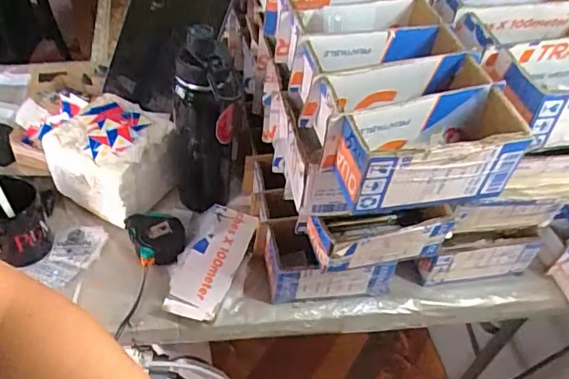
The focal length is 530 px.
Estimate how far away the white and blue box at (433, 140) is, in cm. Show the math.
Edge pixels: (335, 165), (531, 134)
True size ≈ 18.1 cm
Apparent size = √((531 - 335)² + (165 - 134)²) = 198 px
Distance = focal length × true size / apparent size = 530 × 18.1 / 198 = 48.4 cm
